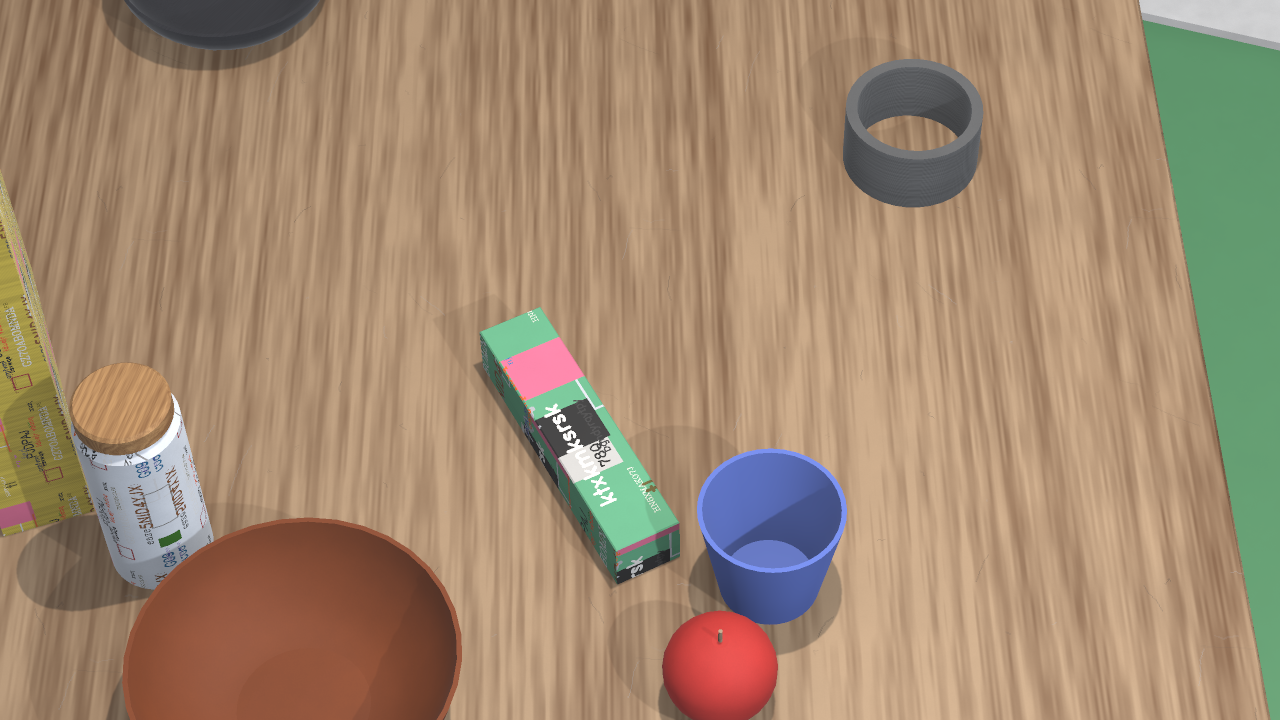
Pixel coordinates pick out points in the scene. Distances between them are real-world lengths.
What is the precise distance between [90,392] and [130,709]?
179 mm

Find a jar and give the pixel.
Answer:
(139, 471)

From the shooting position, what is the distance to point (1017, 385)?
5.437ft

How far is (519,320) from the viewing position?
164.8cm

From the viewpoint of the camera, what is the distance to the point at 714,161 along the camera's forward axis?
177.7 centimetres

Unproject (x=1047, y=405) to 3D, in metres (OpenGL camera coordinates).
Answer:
(0.256, -0.029, -1.647)

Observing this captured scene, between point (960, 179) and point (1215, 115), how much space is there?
1116 mm

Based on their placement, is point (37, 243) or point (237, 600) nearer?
point (237, 600)

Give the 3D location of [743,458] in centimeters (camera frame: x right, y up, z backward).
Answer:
(6.1, -5.8, -153.4)

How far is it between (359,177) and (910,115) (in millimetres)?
379

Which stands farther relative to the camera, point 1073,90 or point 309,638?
point 1073,90

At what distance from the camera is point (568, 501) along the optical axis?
5.256ft

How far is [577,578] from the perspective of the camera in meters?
1.57

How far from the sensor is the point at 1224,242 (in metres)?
2.67

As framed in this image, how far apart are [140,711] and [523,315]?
35.4 centimetres

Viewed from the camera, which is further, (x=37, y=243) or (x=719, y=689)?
(x=37, y=243)

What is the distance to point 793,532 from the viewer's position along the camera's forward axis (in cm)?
157.4

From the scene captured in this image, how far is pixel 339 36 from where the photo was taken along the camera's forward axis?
1856mm
